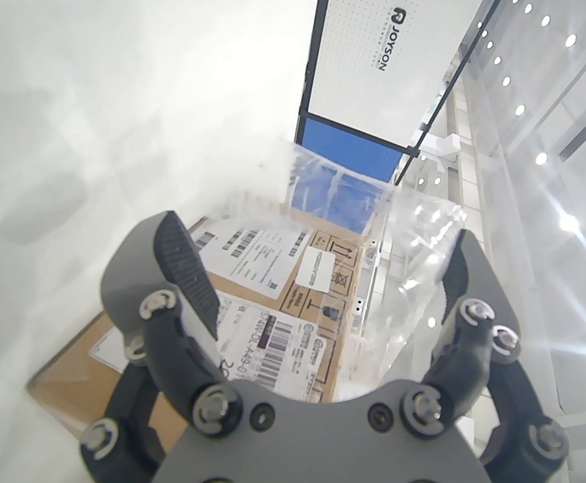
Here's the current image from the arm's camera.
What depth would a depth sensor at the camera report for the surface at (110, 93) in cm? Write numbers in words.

thirteen centimetres

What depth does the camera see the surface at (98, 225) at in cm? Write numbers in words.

sixteen centimetres

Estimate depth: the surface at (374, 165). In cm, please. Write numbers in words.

two hundred fifty-one centimetres

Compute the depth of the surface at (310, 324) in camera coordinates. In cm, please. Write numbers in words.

twenty-one centimetres

